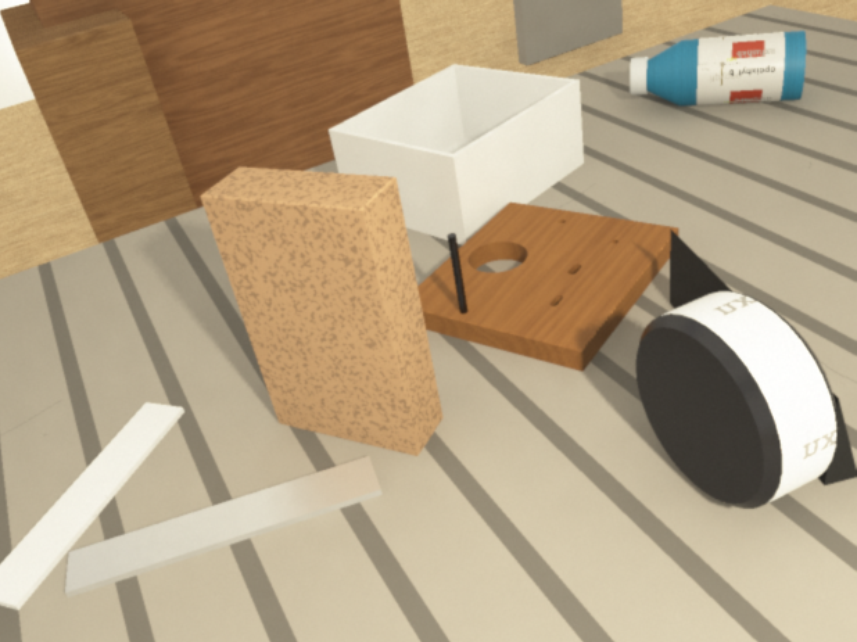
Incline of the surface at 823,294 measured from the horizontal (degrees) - 0 degrees
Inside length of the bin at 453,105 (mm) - 133 mm
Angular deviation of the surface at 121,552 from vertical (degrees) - 90 degrees
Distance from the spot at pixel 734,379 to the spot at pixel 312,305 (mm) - 181 mm
